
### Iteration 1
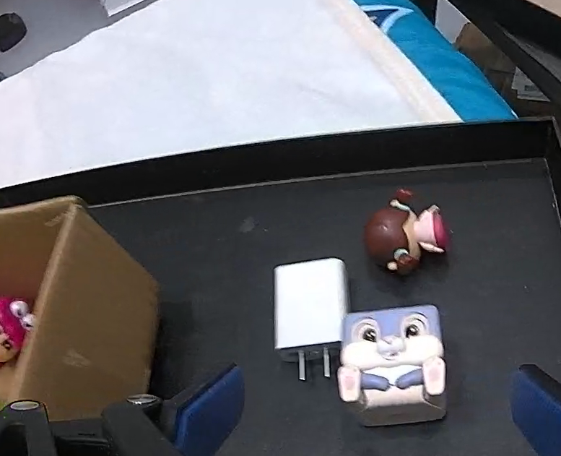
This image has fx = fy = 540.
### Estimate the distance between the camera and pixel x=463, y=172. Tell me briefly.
Depth: 12.4 inches.

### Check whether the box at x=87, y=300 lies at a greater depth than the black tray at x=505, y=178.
no

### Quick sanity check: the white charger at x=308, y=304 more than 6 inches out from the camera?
yes


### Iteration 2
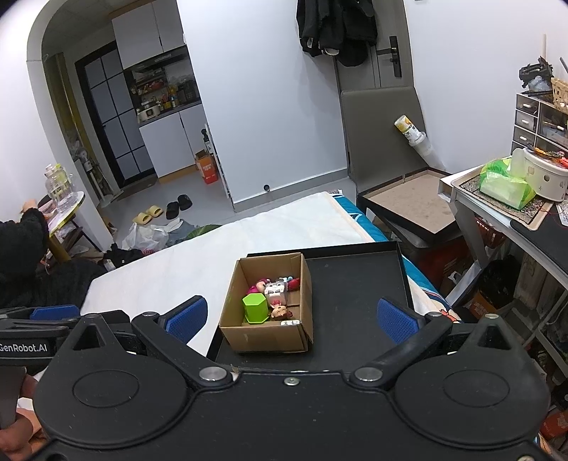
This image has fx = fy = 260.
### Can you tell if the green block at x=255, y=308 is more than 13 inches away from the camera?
yes

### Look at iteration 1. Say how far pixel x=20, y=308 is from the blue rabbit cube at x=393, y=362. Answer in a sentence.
I'd say 8.9 inches.

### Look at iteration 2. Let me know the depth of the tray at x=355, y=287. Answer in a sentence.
The tray at x=355, y=287 sits about 23.9 inches away.

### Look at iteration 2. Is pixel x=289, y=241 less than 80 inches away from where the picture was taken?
yes

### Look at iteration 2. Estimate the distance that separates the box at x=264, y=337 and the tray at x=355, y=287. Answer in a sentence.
They're about 10.1 inches apart.

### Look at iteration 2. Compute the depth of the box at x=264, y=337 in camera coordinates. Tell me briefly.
About 18.0 inches from the camera.

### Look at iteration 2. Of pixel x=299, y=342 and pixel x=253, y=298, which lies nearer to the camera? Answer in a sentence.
Pixel x=299, y=342 is closer.

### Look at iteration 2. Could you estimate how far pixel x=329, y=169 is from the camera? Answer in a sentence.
It's about 79.5 inches away.

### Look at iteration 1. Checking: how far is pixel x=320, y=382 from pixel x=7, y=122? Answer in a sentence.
That's roughly 17.5 inches.

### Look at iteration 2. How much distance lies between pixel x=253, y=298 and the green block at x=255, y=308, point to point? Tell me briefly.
Around 1.0 inches.

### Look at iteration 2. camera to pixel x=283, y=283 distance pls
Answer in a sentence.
The camera is 23.9 inches from pixel x=283, y=283.

